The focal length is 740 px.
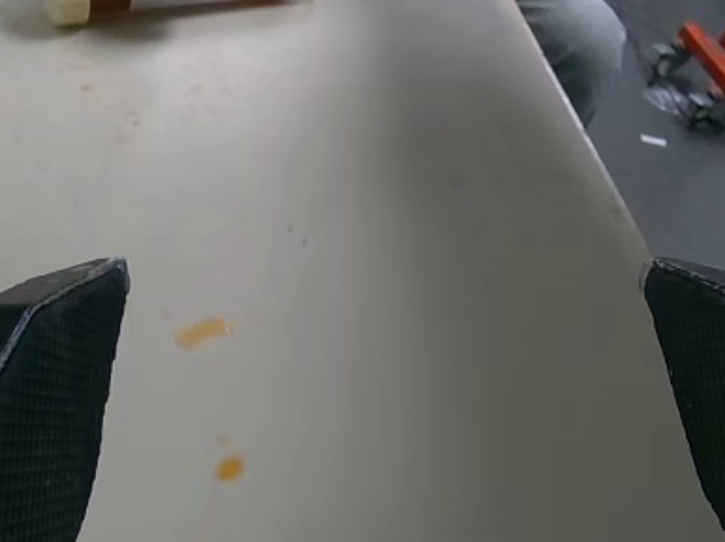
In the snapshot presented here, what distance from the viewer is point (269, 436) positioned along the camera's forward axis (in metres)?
0.162

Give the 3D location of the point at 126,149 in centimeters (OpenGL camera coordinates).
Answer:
(-7.3, 3.8, -22.3)

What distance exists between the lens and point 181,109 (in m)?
0.243

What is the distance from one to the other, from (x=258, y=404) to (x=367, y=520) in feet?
0.115

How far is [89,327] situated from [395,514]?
90 mm

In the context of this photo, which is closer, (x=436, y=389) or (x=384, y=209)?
(x=436, y=389)

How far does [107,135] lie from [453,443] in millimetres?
141

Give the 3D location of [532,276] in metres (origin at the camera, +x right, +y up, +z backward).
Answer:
(0.048, -0.001, -0.214)

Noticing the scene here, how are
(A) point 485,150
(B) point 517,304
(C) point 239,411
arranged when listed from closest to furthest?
(C) point 239,411 < (B) point 517,304 < (A) point 485,150

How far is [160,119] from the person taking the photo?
0.777 ft

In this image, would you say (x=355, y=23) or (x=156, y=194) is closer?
(x=156, y=194)

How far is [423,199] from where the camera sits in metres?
0.230

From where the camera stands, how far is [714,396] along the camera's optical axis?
86 millimetres

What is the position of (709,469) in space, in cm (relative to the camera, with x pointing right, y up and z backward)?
(3.9, -2.3, -8.8)

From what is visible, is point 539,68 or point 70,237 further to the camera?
point 539,68

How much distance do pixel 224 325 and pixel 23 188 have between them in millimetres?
75

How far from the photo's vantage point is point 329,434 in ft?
0.540

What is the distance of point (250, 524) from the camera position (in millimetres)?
147

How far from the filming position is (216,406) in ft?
0.540

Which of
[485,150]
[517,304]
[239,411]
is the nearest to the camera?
[239,411]

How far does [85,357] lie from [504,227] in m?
0.164

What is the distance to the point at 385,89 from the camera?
0.903 ft

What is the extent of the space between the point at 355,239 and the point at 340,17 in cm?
14.1
